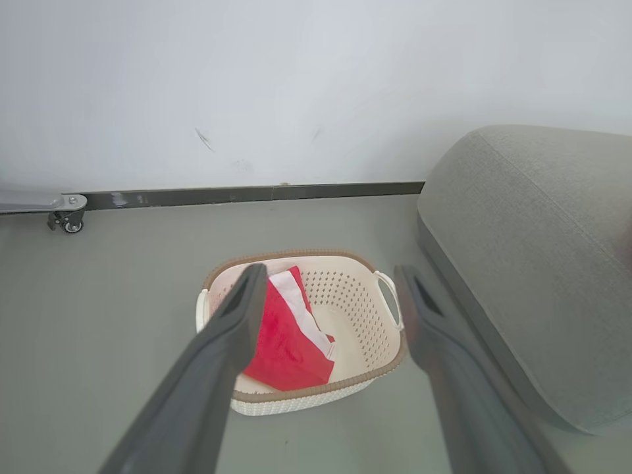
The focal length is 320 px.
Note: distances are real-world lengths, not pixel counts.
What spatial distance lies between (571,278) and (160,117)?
77.1cm

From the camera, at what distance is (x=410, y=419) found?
550mm

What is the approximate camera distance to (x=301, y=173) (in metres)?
0.86

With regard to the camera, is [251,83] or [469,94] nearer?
[251,83]

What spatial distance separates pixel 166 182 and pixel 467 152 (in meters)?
0.67

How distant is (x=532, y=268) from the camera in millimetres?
486

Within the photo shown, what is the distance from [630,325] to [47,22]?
943 millimetres

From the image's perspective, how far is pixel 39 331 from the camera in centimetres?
56.2

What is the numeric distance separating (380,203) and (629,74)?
2.841ft

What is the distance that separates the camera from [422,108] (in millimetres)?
804

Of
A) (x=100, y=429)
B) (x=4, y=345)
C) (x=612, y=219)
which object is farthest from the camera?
(x=4, y=345)

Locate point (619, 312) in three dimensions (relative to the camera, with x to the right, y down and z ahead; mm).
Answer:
(387, 97, 383)

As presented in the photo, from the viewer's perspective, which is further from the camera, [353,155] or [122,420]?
[353,155]

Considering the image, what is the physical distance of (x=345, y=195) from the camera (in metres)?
0.95

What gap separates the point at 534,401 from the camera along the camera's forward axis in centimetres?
51.5

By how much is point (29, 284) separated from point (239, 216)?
42.5 centimetres

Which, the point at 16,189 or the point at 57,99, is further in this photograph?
the point at 16,189

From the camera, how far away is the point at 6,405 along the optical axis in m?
0.48

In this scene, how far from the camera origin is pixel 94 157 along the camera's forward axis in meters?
0.69

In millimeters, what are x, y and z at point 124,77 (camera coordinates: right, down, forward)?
(-346, -289, 592)

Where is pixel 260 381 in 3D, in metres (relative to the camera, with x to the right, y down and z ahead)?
(-0.087, 0.228, 0.526)

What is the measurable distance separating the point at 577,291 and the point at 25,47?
925 millimetres

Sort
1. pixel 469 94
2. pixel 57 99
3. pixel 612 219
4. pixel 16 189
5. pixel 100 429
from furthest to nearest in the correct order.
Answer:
pixel 469 94 > pixel 16 189 > pixel 57 99 > pixel 100 429 > pixel 612 219
